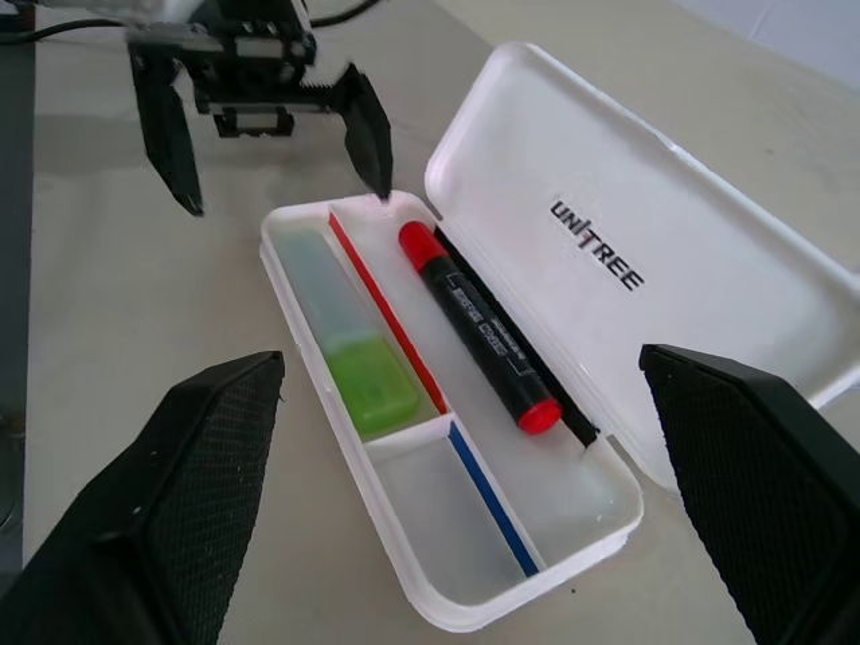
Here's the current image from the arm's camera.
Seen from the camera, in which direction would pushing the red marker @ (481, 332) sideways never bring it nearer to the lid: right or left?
Left
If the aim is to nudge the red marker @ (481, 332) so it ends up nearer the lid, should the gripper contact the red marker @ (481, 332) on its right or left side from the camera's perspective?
Left
